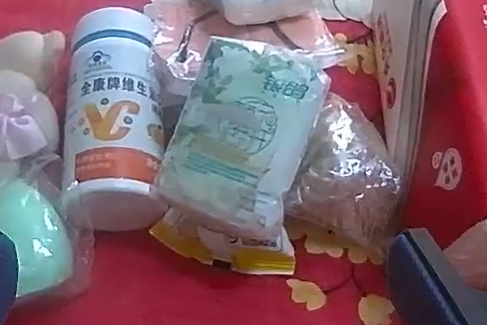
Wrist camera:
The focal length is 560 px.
If you scanned the image starting at its right edge, which would you reach last, the white bottle near (115, 124) or the lilac skirt?
the lilac skirt
If a detector's box for the lilac skirt landed squarely on the white bottle near (115, 124), is the box displaced to the right or left of where it belongs?
right
